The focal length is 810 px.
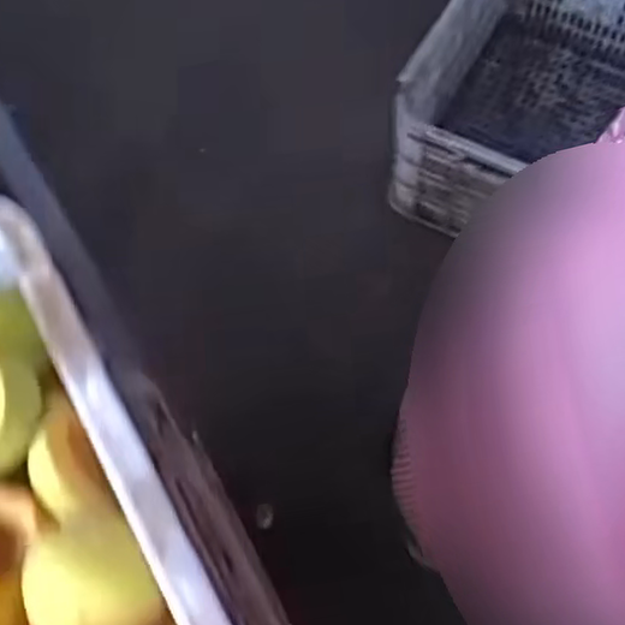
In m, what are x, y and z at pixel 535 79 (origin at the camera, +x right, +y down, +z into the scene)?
(0.416, -0.434, 1.545)

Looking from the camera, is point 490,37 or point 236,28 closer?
point 490,37

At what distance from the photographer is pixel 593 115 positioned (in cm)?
152.4

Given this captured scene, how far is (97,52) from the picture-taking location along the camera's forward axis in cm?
162.0

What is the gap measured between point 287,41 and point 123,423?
1.494m

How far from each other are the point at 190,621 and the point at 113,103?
1.525 meters

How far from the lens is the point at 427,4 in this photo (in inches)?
67.40

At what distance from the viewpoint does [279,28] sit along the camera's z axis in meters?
1.722

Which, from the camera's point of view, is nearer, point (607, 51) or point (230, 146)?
point (607, 51)

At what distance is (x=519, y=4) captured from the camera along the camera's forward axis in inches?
59.60

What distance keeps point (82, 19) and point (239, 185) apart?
19.26 inches

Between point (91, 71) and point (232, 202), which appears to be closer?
point (91, 71)

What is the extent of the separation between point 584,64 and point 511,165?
0.442m

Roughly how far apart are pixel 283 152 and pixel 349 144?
158 millimetres

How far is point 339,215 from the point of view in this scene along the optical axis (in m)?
1.975

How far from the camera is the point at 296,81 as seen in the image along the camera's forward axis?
1.739 meters

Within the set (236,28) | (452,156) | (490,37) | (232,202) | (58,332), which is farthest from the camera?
(232,202)

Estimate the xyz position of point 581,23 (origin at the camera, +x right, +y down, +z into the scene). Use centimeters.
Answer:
(48.6, -52.3, 150.4)

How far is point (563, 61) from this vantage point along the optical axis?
1.547 meters

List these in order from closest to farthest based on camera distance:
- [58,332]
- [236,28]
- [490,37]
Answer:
[58,332] < [490,37] < [236,28]

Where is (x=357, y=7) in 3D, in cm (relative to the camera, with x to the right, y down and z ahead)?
(9.3, -63.4, 171.4)

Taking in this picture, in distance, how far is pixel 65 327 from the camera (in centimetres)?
37.1

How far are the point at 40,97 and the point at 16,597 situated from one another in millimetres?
1418
